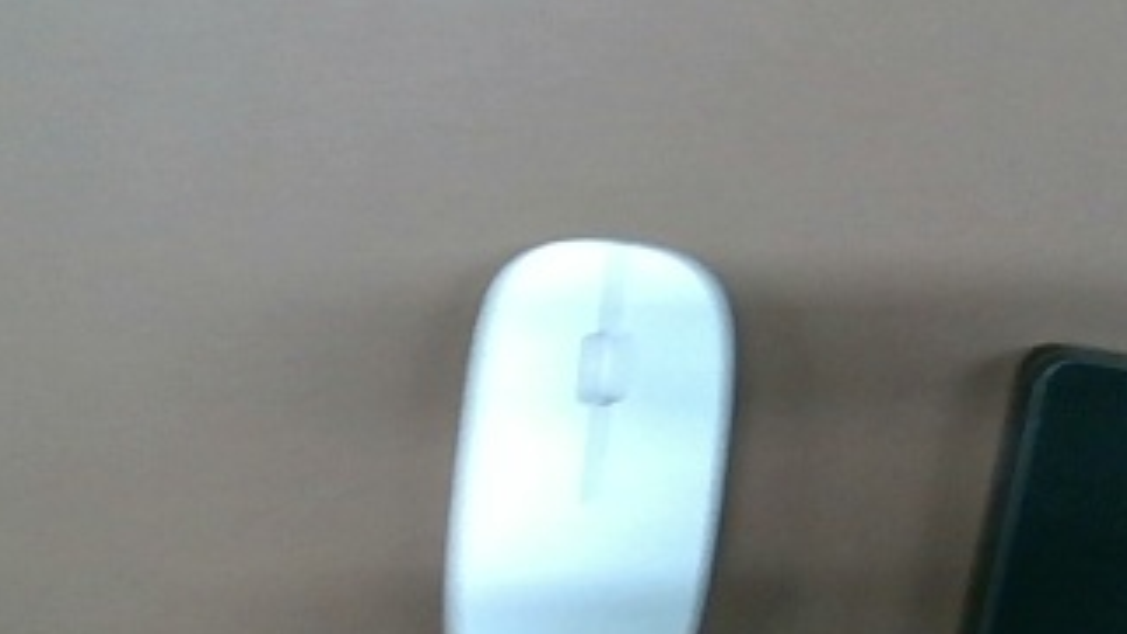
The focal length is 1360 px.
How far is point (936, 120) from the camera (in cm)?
31.7
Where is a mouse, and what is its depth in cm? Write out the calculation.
Position in the image: (596, 408)
Opposite edges: (456, 459), (723, 489)
Size in the image = sqrt((723 - 456)^2 + (489 - 459)^2) = 269 px
Physical size ≈ 6.2 cm
Depth = focal length * physical size / size in the image = 1360 * 6.2 / 269 = 31.3 cm
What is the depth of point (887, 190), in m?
0.320
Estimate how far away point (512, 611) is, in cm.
32.4
